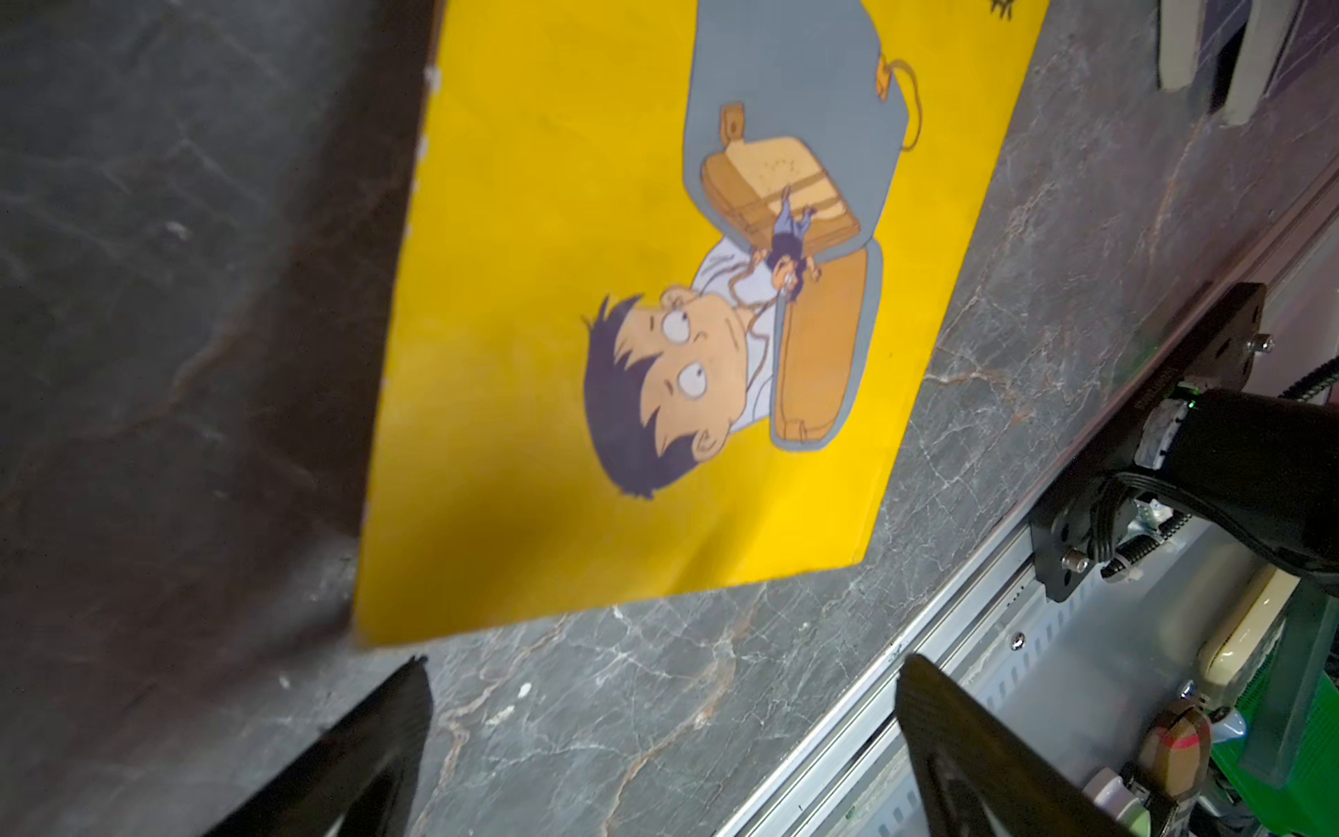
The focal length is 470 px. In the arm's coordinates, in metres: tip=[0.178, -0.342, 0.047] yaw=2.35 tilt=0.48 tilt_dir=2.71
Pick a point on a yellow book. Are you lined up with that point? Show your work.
Yellow book: pixel (699, 181)
Spot straight below the gripper: (602, 587)
Offset right in the image ≈ 0.025 m
Offset up in the image ≈ 0.091 m
Image right, in the arm's axes = (cos(yaw), sin(yaw)) = (cos(2.35), sin(2.35)) = (-0.703, 0.711)
Image up, in the arm's axes = (-sin(yaw), cos(yaw)) = (-0.711, -0.703)
Move = offset right × image right + offset up × image up = 0.025 × (-0.703, 0.711) + 0.091 × (-0.711, -0.703) = (-0.082, -0.046) m
New position = tip + move = (0.178, -0.342) + (-0.082, -0.046) = (0.096, -0.388) m
Length of the move = √((-0.082)² + (-0.046)²) = 0.094 m
Lined up (within 0.02 m)? 0.094 ≥ 0.02, so no
